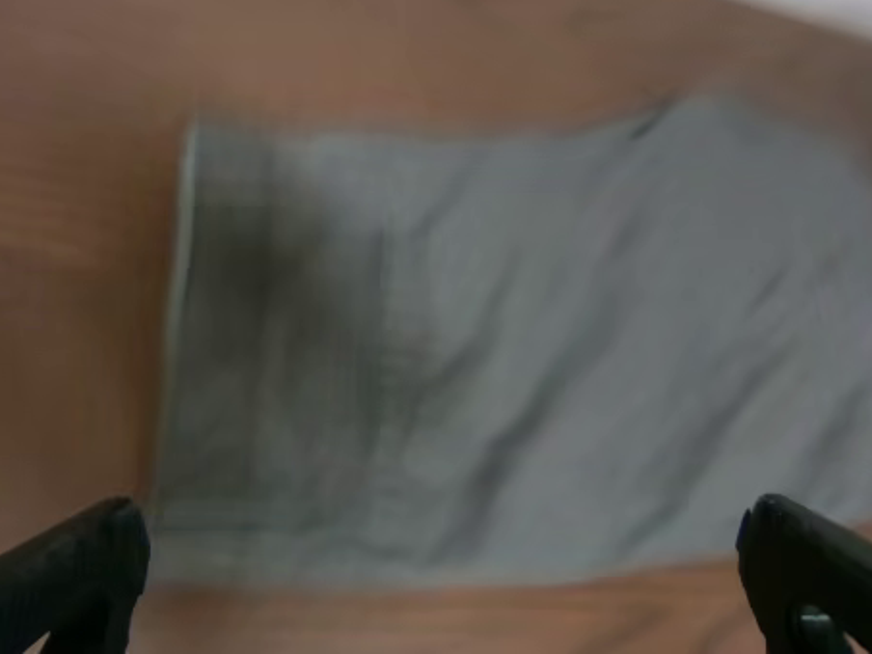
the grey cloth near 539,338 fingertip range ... 28.8 cm
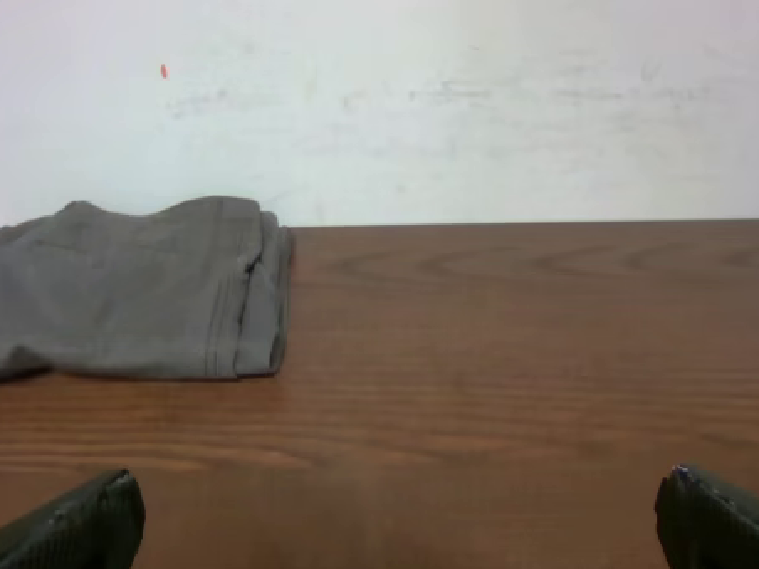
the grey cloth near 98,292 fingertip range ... 40.4 cm
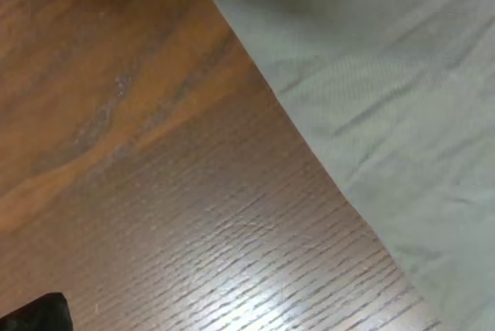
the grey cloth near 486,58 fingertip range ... 15.5 cm
